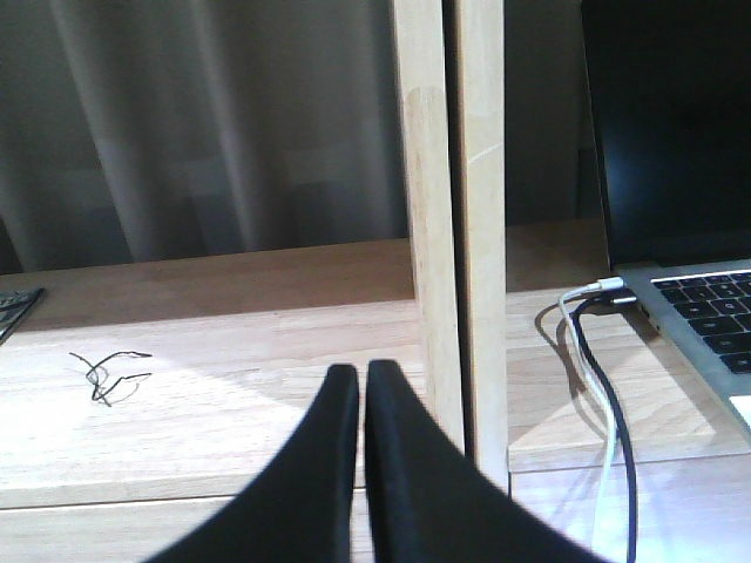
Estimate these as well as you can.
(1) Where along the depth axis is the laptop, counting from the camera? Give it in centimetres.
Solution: 45.5 cm.
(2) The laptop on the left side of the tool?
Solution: No.
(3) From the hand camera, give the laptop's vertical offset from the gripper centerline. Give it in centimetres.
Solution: 4.6 cm up.
